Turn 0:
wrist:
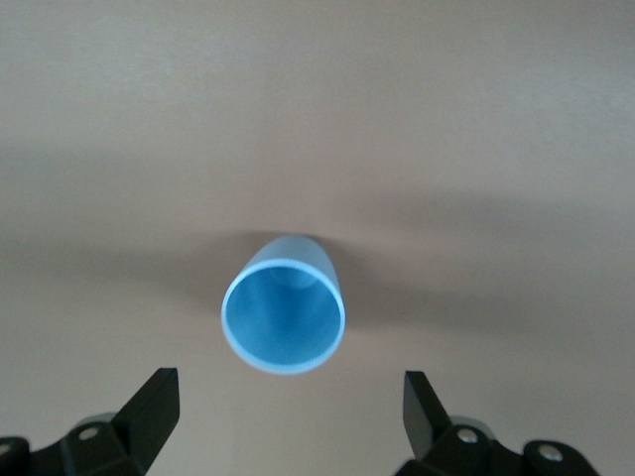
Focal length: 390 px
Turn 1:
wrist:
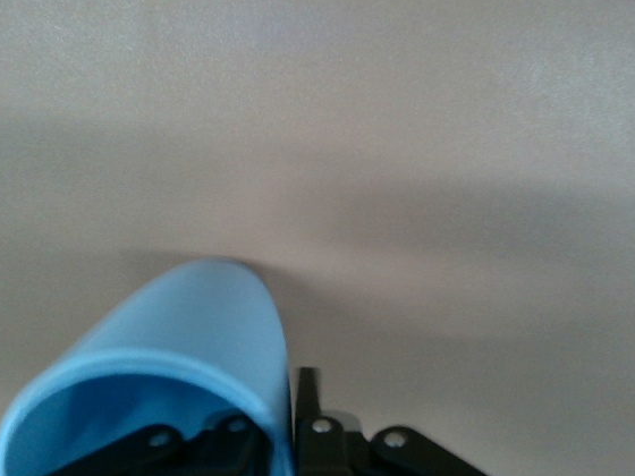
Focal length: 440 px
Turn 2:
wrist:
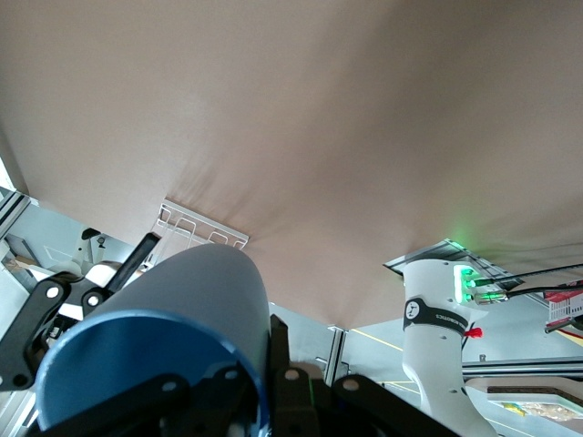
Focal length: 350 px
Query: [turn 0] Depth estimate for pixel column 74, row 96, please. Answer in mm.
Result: Somewhere near 300 millimetres.
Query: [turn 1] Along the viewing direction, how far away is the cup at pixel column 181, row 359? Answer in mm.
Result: 112 millimetres from the camera.
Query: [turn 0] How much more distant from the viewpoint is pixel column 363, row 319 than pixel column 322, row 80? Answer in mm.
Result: Roughly 59 millimetres farther from the camera.
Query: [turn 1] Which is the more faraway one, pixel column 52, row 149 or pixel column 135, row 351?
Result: pixel column 52, row 149
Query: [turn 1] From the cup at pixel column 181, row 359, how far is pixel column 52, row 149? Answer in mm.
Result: Looks like 136 millimetres.
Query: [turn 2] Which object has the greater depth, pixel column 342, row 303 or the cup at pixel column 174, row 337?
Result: Pixel column 342, row 303 is farther.
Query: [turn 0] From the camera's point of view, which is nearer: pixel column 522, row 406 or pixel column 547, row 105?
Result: The closer one is pixel column 547, row 105.
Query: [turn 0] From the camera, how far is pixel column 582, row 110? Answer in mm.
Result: It's 294 millimetres away.
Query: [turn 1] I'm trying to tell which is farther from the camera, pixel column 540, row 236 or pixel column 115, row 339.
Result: Pixel column 540, row 236 is more distant.
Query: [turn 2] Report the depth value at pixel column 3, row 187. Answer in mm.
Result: It's about 1023 millimetres away.
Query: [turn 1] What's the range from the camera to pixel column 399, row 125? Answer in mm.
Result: Approximately 187 millimetres.
